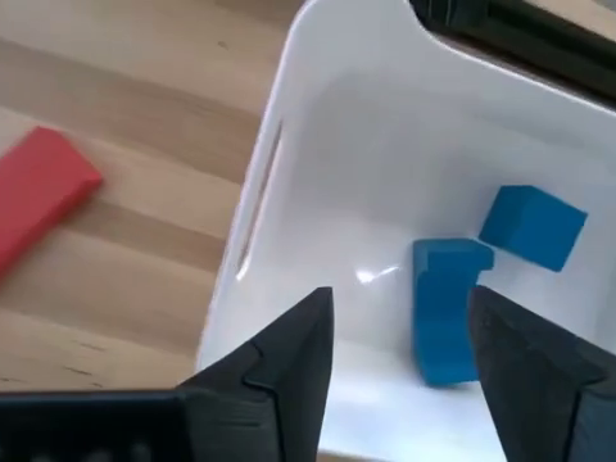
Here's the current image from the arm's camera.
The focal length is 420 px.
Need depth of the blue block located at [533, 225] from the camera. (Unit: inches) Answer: Depth: 7.1 inches.
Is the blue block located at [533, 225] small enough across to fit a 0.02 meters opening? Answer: no
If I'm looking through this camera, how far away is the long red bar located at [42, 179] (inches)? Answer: The depth is 6.7 inches.
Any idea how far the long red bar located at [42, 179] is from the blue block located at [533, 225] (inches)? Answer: Roughly 8.2 inches.
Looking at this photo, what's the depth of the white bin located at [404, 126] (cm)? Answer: It's roughly 19.9 centimeters from the lens.
